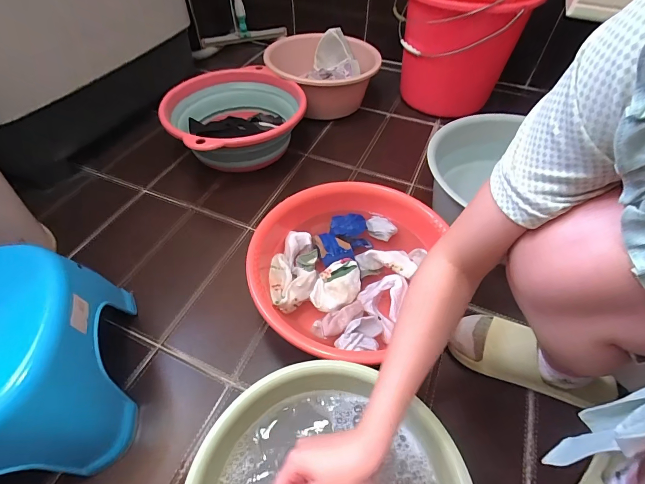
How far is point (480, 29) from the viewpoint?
814 millimetres

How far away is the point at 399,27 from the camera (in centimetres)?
96.8

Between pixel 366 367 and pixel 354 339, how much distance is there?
3.21 inches

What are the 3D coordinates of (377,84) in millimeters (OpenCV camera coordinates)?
(203, -578, 1237)

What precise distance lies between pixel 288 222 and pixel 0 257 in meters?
0.431

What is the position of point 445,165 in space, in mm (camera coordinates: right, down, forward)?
(300, -187, 819)

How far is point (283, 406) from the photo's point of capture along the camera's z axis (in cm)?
45.7

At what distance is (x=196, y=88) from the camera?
3.014ft

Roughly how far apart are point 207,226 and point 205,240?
0.032 meters

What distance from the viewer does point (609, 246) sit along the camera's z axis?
23.4cm

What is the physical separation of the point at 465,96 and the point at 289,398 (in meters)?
1.003

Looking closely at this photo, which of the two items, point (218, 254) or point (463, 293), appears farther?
point (218, 254)

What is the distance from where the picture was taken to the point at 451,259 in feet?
1.116

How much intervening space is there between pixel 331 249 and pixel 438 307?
0.988ft

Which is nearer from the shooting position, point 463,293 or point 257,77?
point 463,293

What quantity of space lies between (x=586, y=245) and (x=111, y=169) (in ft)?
3.509

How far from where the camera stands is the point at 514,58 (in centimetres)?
106.6

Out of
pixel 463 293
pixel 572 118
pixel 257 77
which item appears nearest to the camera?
pixel 572 118

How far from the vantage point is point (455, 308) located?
0.359 metres

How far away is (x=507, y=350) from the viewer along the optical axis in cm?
54.1

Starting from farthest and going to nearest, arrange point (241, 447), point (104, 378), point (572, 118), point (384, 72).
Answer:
point (384, 72) > point (104, 378) > point (241, 447) > point (572, 118)

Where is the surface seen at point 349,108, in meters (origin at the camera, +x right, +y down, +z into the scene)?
(0.084, -0.420, 1.056)

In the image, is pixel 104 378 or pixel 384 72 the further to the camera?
pixel 384 72
